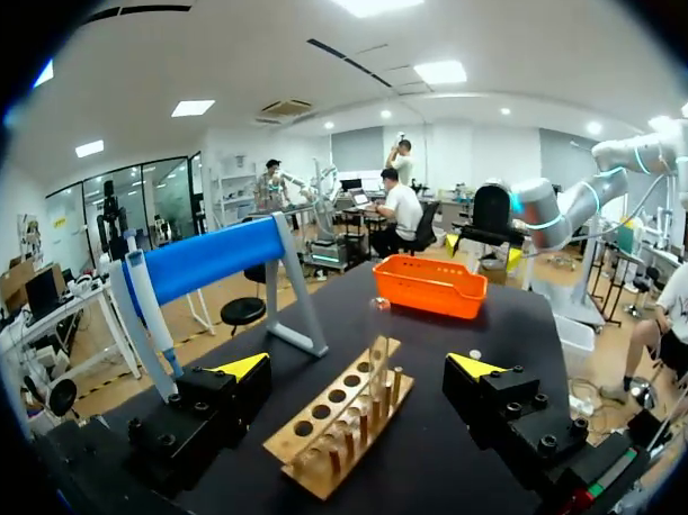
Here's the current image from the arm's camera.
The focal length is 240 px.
Prompt: please estimate depth for pixel (251, 115)
Use m.
Response: 3.65

Prompt: I want to know how far pixel (447, 79) is from pixel (455, 215). Use m.
Response: 2.16

Prompt: which one closer to camera, pixel (447, 79) or pixel (455, 215)?
Response: pixel (447, 79)

Prompt: From this vantage point, how far off is pixel (239, 118) (m)?
Response: 3.69

Prompt: Depth of pixel (302, 184) from the viewer (m)?
Response: 2.83

